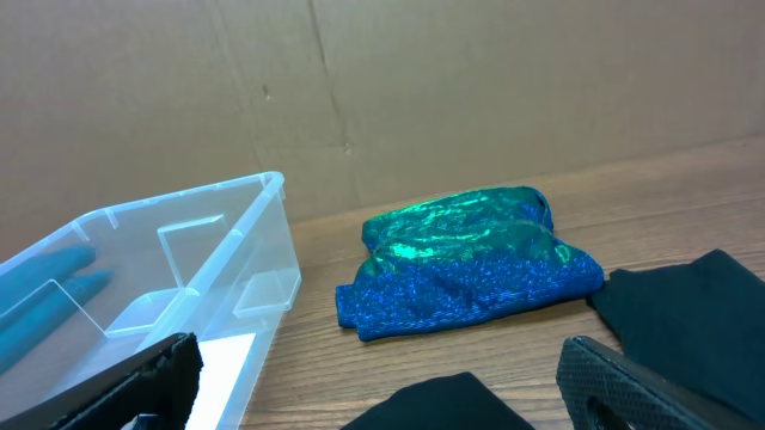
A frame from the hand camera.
Of the cloth located at column 471, row 264 and the container located at column 171, row 263, the one nearer the lens is the cloth.
The physical width of the cloth located at column 471, row 264 comes out to 226 mm.
